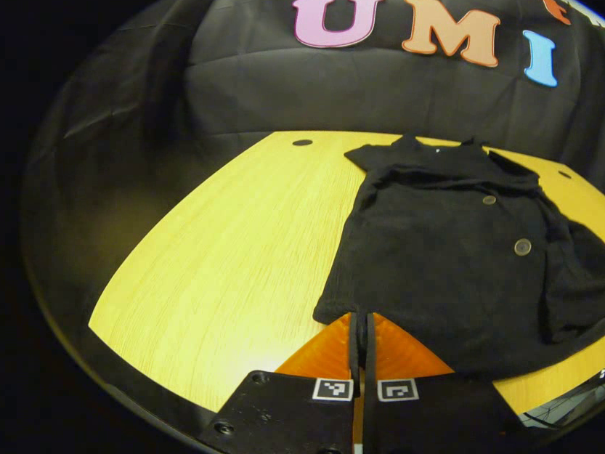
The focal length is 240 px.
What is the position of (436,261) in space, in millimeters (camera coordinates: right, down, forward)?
(120, 38, 181)

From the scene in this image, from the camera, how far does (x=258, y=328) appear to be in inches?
6.33

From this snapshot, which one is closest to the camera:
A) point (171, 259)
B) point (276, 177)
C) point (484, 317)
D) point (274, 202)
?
point (484, 317)

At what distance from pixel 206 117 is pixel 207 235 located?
675mm

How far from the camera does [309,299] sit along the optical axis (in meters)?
0.179

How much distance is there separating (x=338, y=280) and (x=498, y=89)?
2.677 feet

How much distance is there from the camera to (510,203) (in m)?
0.221

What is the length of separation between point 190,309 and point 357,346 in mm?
154

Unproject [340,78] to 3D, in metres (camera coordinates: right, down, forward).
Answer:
(0.081, -0.517, 0.565)

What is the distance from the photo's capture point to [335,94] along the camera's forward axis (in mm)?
602

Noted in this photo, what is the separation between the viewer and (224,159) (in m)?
0.799

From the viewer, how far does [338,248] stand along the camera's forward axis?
0.224 m

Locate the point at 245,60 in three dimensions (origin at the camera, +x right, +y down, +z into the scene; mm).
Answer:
(-248, -618, 574)

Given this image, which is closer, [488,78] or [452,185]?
[452,185]

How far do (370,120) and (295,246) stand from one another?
1.965 ft

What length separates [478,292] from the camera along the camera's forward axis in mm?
140

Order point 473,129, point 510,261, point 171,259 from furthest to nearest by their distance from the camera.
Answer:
point 473,129, point 171,259, point 510,261

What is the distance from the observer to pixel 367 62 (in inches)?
20.11

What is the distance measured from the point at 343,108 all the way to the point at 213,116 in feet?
1.515

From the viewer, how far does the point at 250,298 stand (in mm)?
186

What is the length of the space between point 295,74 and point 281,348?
77.6 centimetres

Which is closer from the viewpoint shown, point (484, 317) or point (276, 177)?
point (484, 317)
